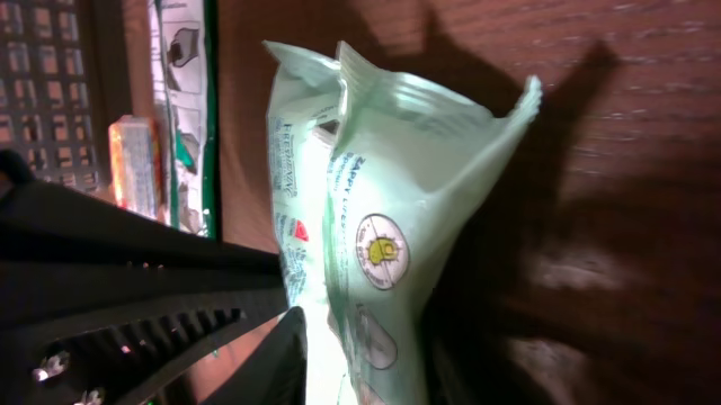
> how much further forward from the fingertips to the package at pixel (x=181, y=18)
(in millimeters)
153 millimeters ahead.
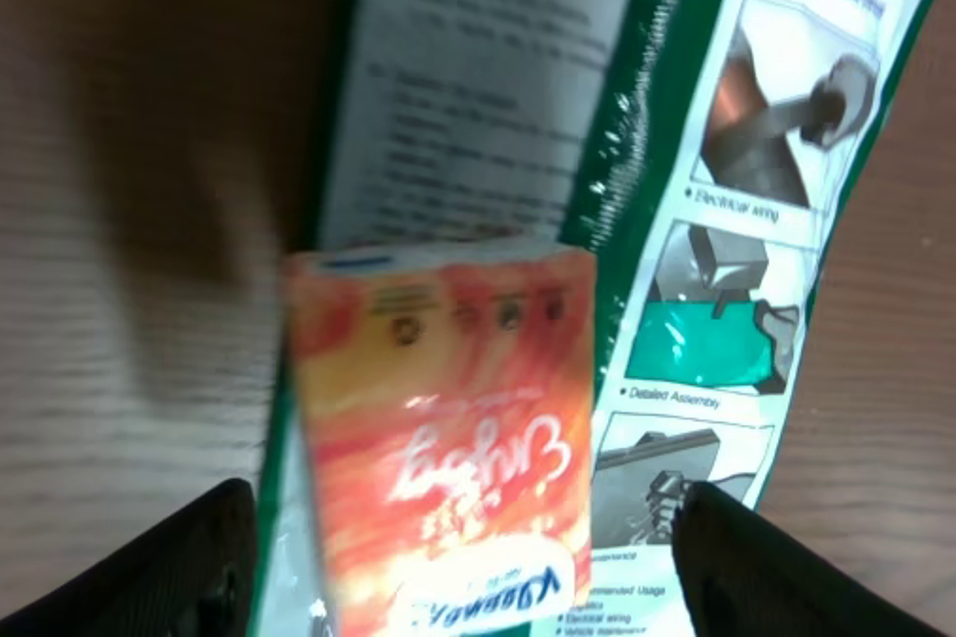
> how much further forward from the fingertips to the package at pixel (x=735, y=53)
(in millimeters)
66 millimeters ahead.
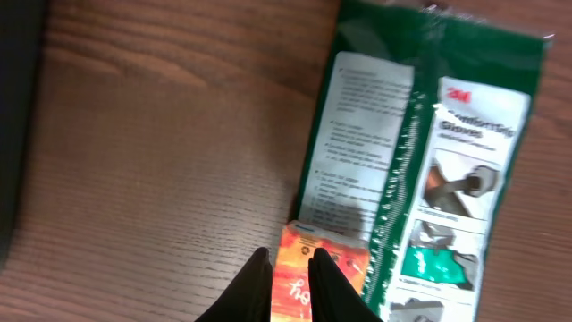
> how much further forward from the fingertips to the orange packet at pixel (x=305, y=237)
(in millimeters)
60 millimeters ahead.
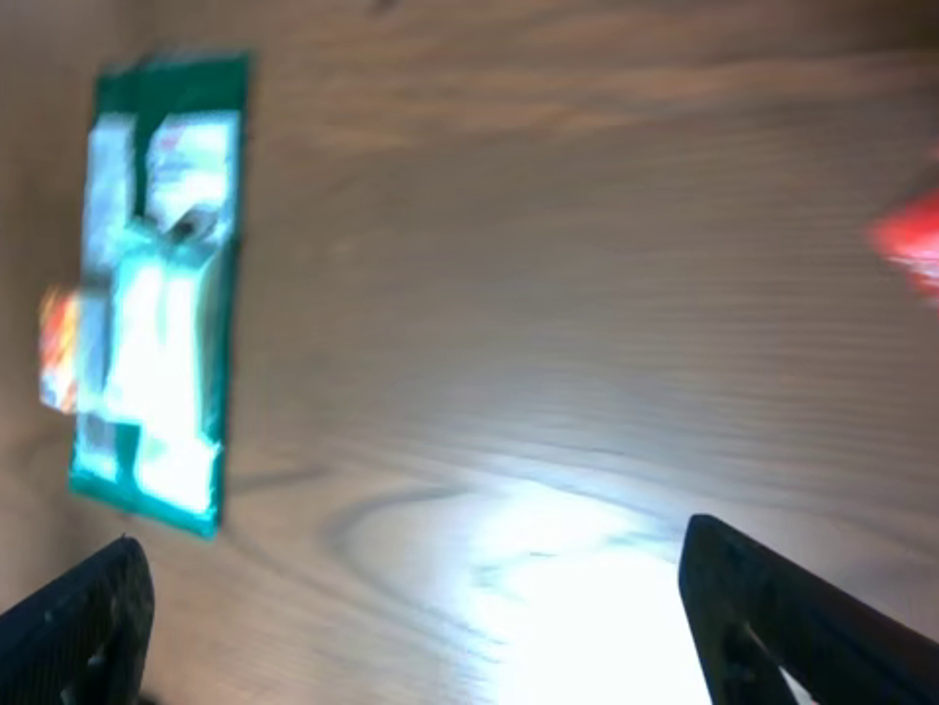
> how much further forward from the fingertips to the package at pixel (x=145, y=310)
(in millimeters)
280 millimeters ahead.
